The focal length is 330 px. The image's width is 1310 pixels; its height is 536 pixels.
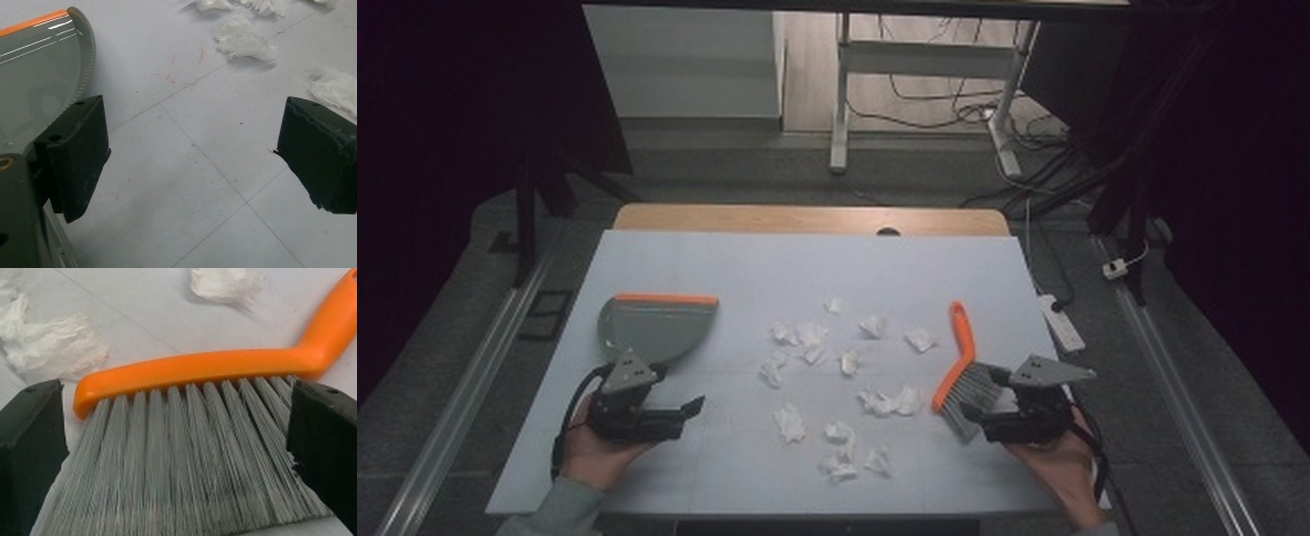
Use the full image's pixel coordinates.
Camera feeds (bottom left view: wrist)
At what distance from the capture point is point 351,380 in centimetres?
18.1

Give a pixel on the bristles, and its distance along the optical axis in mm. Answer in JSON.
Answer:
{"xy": [183, 467], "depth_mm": 128}

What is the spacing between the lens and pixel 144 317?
0.633 ft

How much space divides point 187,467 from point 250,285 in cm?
13.3

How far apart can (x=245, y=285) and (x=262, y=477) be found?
0.423 ft

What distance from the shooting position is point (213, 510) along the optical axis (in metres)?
0.130

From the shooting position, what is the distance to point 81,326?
18.0cm

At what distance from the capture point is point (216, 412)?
0.479ft

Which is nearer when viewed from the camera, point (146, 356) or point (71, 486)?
point (71, 486)

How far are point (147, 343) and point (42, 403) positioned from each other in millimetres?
108

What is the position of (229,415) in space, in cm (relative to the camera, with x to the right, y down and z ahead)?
(2.1, 0.6, 14.3)

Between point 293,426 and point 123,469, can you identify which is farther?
point 123,469

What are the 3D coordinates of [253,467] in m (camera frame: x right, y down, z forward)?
(0.026, 0.023, 0.121)

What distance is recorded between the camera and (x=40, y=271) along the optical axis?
8.20 inches

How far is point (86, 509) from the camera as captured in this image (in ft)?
0.409

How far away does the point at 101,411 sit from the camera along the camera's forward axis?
14.9cm

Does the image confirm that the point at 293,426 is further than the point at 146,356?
No

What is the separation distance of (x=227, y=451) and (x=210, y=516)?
0.026 metres
